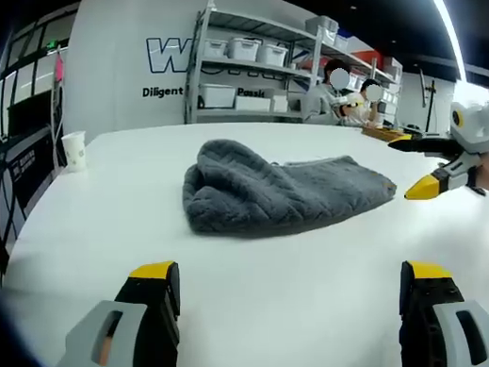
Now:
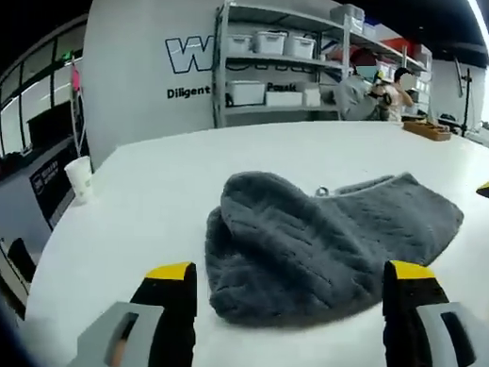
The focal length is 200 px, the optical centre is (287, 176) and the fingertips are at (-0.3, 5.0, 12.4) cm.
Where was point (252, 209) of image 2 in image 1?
[220, 162]
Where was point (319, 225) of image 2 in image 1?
[266, 172]
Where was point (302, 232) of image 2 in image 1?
[254, 175]
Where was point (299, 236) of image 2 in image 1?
[251, 176]
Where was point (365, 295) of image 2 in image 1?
[296, 214]
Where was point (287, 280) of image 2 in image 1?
[240, 198]
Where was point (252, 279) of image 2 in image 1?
[216, 196]
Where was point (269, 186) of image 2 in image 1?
[234, 148]
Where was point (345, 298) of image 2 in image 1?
[281, 211]
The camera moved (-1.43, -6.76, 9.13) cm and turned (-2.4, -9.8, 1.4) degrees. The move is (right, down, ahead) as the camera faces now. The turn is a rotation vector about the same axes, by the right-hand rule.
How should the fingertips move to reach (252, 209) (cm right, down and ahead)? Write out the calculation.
Match in image 1: (220, 162)
Lens distortion: small
Corrected for the turn = (220, 162) rotated by (2.4, 9.8, -1.4) degrees = (256, 155)
Parallax in y = 155 - 209 = -54 px
Pixels from centre = 155 - 176 = -21 px
Depth = (focal length * move down - pixels from centre * move ahead) / parallax = (200 * (-6.76) - (-21) * 9.13) / (-54) = (-1352 - (-191.73)) / (-54) = -1160.27 / (-54) = 21.5 cm
Right of the camera: about -3.8 cm
Down from the camera: about 3.7 cm
Offset = (right, down, depth) - fingertips = (-3.8, 3.7, 21.5) - (-0.3, 5.0, 12.4) = (-3.5, -1.3, 9.1) cm
Between the fingers? no
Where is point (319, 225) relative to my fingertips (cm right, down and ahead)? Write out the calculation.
Match in image 1: (266, 172)
Lens distortion: small
Corrected for the turn = (266, 172) rotated by (2.4, 9.8, -1.4) degrees = (300, 164)
Parallax in y = 164 - 225 = -61 px
Pixels from centre = 164 - 176 = -12 px
Depth = (focal length * move down - pixels from centre * move ahead) / parallax = (200 * (-6.76) - (-12) * 9.13) / (-61) = (-1352 - (-109.56)) / (-61) = -1242.44 / (-61) = 20.4 cm
Right of the camera: about 3.4 cm
Down from the camera: about 5.1 cm
Offset = (right, down, depth) - fingertips = (3.4, 5.1, 20.4) - (-0.3, 5.0, 12.4) = (3.7, 0.1, 8.0) cm
Between the fingers? no
